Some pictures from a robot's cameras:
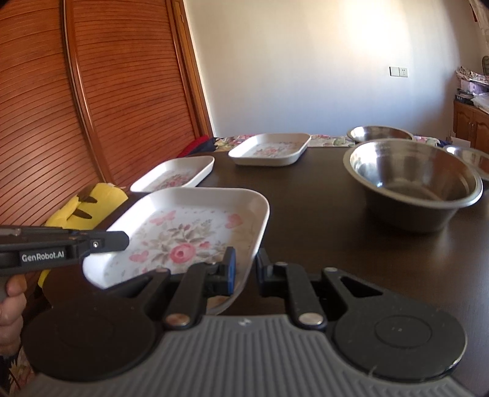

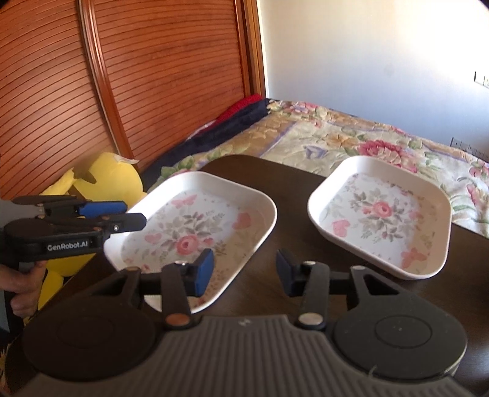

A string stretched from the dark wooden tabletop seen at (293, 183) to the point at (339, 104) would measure 170cm.
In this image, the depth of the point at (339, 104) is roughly 161cm.
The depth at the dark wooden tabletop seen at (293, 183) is 26cm.
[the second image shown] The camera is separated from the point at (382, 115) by 143cm.
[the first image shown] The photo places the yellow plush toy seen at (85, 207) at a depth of 60cm.
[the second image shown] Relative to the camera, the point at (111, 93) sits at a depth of 52cm.
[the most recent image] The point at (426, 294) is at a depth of 13cm.
